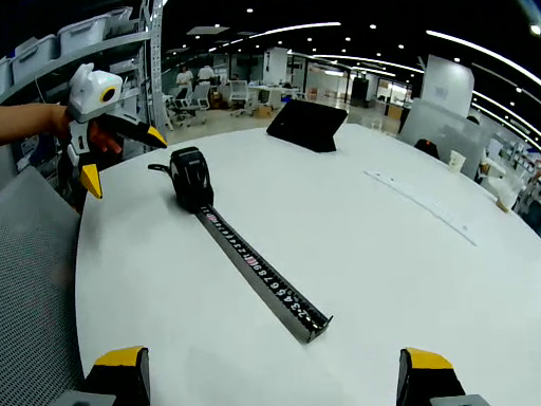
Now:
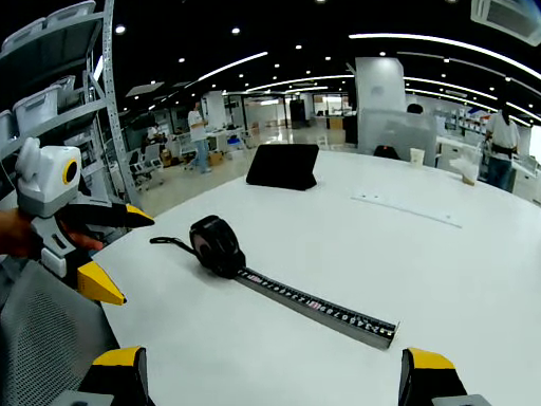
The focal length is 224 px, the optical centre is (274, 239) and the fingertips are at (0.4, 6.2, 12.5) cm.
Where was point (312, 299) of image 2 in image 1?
[252, 254]
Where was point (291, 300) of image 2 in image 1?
[232, 248]
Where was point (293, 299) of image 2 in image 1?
[234, 248]
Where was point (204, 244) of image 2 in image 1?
[176, 172]
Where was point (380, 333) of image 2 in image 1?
[305, 321]
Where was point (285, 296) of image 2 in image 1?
[230, 243]
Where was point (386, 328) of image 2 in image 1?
[315, 317]
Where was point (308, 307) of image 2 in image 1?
[244, 260]
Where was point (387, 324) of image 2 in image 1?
[318, 313]
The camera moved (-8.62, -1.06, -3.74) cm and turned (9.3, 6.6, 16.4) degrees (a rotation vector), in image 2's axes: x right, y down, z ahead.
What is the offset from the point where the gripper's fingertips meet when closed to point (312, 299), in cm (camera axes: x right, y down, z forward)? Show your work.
Same point in image 1: (252, 254)
Lens distortion: small
Without the rotation = (252, 254) rotated by (-9.3, -6.6, -16.4) degrees = (236, 301)
Parallax in x = 236 − 312 = -76 px
Pixels from centre = 236 − 274 = -38 px
Depth = (focal length × move right − pixels from centre × move ahead) ÷ parallax = (224 × (-8.62) − (-38) × (-3.74)) ÷ (-76) = (-1930.88 − 142.12) ÷ (-76) = -2073 ÷ (-76) = 27.3 cm
Right of the camera ≈ 4.8 cm
Down from the camera ≈ 7.5 cm
From the fingertips = (right, down, depth) − fingertips = (4.8, 7.5, 27.3) − (0.4, 6.2, 12.5) = (4.4, 1.3, 14.8) cm
Between the fingers? no
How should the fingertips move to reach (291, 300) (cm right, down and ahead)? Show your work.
Same point in image 1: (232, 248)
Lens distortion: small
Without the rotation = (232, 248) rotated by (-9.3, -6.6, -16.4) degrees = (213, 301)
Parallax in x = 213 − 291 = -78 px
Pixels from centre = 213 − 274 = -61 px
Depth = (focal length × move right − pixels from centre × move ahead) ÷ parallax = (224 × (-8.62) − (-61) × (-3.74)) ÷ (-78) = (-1930.88 − 228.14) ÷ (-78) = -2159.02 ÷ (-78) = 27.7 cm
Right of the camera ≈ 2.1 cm
Down from the camera ≈ 7.8 cm
From the fingertips = (right, down, depth) − fingertips = (2.1, 7.8, 27.7) − (0.4, 6.2, 12.5) = (1.7, 1.6, 15.2) cm
Between the fingers? no
